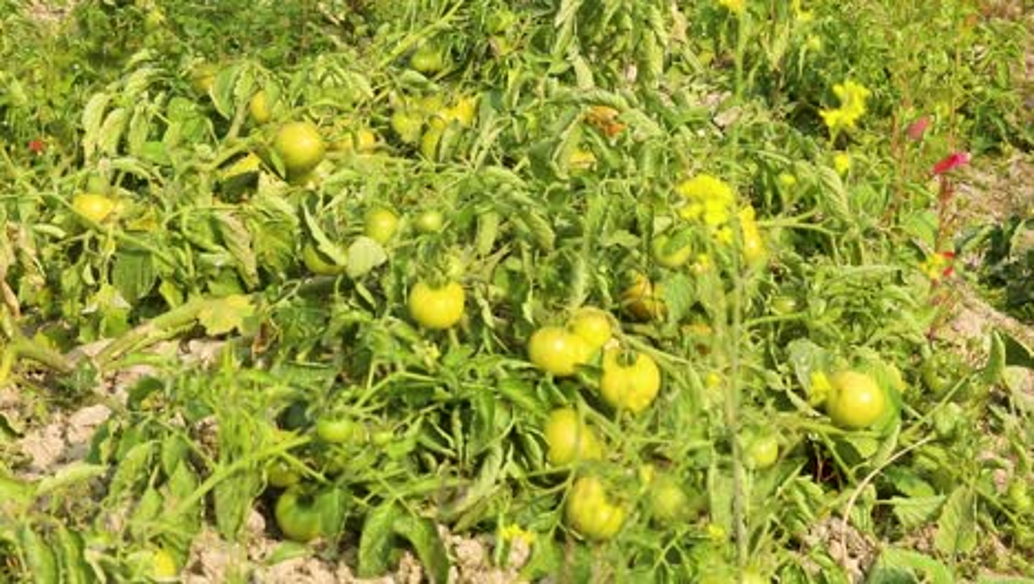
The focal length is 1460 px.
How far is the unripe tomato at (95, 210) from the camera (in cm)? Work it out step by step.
Edge pixels: (73, 198), (114, 215)
Actual size ≈ 10.7 cm
Apparent size = √((114 − 73)² + (215 − 198)²) = 44 px
Depth = focal length × actual size / apparent size = 1460 × 10.7 / 44 = 355.0 cm
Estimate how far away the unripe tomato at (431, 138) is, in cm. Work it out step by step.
Edge pixels: (437, 117), (425, 159)
Actual size ≈ 11.5 cm
Apparent size = √((437 − 425)² + (159 − 117)²) = 44 px
Depth = focal length × actual size / apparent size = 1460 × 11.5 / 44 = 381.6 cm
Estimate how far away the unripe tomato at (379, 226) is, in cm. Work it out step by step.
Edge pixels: (381, 208), (381, 244)
Actual size ≈ 7.8 cm
Apparent size = 244 − 208 = 36 px
Depth = focal length × actual size / apparent size = 1460 × 7.8 / 36 = 316.3 cm
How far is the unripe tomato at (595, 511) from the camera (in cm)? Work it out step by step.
Edge pixels: (595, 476), (595, 540)
Actual size ≈ 12.0 cm
Apparent size = 540 − 476 = 64 px
Depth = focal length × actual size / apparent size = 1460 × 12.0 / 64 = 273.8 cm
